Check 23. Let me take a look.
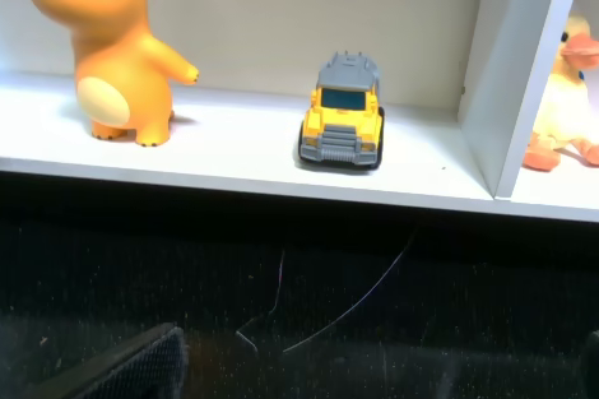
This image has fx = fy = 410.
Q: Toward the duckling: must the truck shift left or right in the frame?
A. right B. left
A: A
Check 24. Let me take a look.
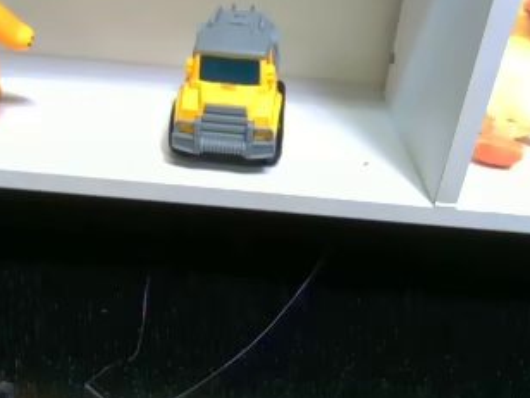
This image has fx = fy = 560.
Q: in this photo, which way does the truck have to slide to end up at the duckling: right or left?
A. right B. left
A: A
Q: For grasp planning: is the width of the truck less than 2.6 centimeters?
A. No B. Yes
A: A
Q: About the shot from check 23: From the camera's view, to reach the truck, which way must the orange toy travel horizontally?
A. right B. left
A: A
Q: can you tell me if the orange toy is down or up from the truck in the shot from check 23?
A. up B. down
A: A
